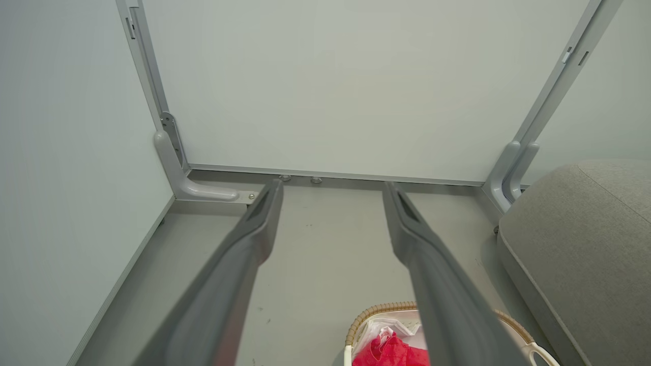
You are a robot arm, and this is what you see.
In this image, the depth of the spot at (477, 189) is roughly 846 millimetres.
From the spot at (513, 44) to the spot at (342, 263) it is 625 millimetres.
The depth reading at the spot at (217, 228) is 622 millimetres.
